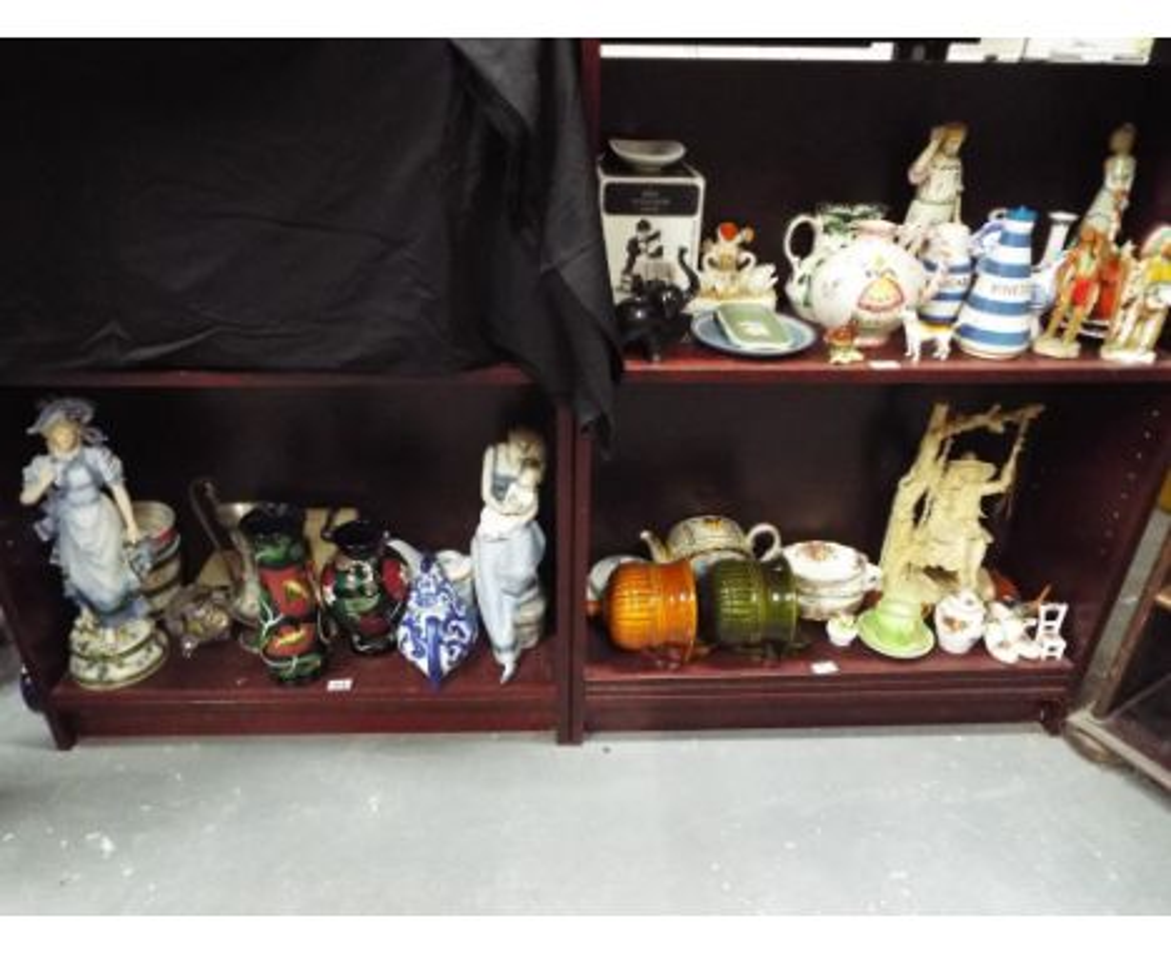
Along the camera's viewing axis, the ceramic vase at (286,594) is 6 feet out.
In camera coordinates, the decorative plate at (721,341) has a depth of 5 feet.
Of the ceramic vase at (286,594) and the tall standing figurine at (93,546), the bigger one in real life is the tall standing figurine.
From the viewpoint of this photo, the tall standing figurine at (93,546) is 6 feet away.
